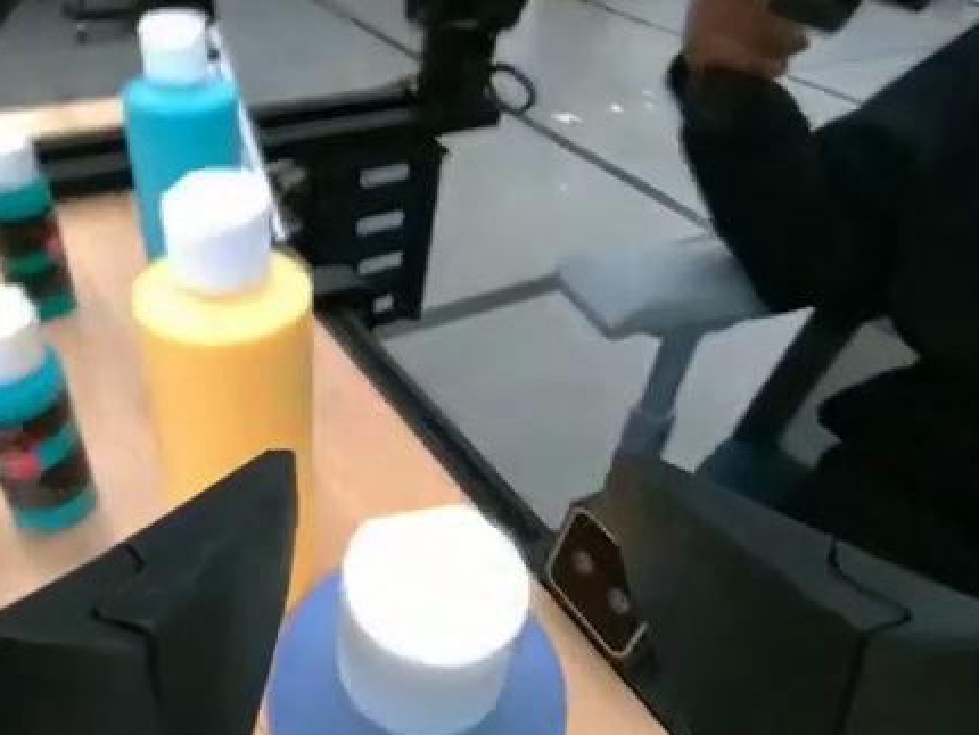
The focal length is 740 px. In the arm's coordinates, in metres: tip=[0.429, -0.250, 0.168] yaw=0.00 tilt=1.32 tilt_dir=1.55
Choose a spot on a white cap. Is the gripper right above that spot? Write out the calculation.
White cap: at (433, 608)
Going straight down, the gripper lands at: (456, 522)
Gap right in the picture ~ -0.004 m
Gap up in the picture ~ -0.013 m
Picture right, in the arm's axes = (cos(yaw), sin(yaw)) = (cos(0.00), sin(0.00)) = (1.000, 0.000)
Picture up, in the arm's axes = (-sin(yaw), cos(yaw)) = (0.000, 1.000)
Move = gap right * picture right + gap up * picture up = -0.004 * (1.000, 0.000) + (-0.013) * (0.000, 1.000) = (-0.004, -0.013) m
New position = tip + move = (0.429, -0.250) + (-0.004, -0.013) = (0.425, -0.263) m
Length of the move = sqrt((-0.004)**2 + (-0.013)**2) = 0.014 m
Lined up (within 0.02 m)? 0.014 < 0.02, so yes
